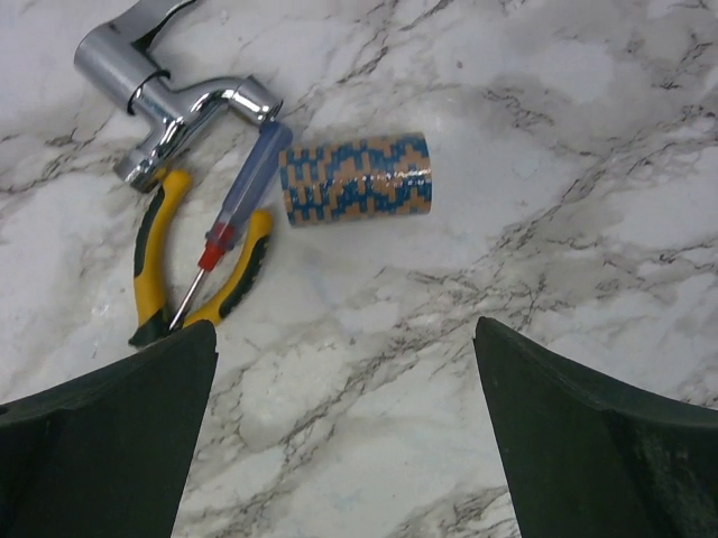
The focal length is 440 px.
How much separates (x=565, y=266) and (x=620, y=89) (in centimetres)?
9.8

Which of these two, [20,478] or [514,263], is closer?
[20,478]

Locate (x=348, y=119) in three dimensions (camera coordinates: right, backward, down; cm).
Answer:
(-0.7, -22.6, -7.9)

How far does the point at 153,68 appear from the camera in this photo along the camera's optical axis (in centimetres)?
19.6

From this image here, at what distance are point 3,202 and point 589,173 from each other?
0.311 metres

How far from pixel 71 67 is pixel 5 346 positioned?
155 mm

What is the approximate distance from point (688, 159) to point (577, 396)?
9.02 inches

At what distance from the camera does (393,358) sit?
25.5 centimetres

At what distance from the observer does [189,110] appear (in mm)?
202

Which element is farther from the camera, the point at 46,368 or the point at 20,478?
the point at 46,368

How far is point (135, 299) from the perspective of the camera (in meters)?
0.239

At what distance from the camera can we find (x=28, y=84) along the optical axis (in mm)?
214

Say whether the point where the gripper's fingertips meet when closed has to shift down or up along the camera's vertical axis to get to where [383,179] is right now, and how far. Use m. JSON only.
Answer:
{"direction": "up", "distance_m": 0.060}

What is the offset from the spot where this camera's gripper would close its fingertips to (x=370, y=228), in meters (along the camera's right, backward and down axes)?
(0.010, -0.089, -0.043)

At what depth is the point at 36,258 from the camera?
0.232m

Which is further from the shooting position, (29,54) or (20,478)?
(29,54)

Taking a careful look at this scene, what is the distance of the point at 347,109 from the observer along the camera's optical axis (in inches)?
8.86

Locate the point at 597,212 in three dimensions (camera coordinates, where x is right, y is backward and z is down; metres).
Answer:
(0.131, -0.244, -0.033)

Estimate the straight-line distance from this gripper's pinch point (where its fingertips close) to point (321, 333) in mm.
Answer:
103

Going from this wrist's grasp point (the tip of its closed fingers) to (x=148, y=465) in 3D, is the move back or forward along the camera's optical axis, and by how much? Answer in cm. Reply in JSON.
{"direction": "back", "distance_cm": 4.8}

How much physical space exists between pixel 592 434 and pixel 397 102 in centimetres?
19.2

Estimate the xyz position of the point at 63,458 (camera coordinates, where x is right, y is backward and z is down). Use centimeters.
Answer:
(-5.0, -7.3, 3.1)

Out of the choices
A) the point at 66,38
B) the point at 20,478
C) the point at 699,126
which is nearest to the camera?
the point at 20,478

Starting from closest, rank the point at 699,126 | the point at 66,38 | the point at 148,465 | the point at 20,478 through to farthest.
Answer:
the point at 20,478 < the point at 148,465 < the point at 66,38 < the point at 699,126

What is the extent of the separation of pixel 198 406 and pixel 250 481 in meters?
0.163

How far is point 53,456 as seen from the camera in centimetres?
7.1

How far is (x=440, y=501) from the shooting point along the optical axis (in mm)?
277
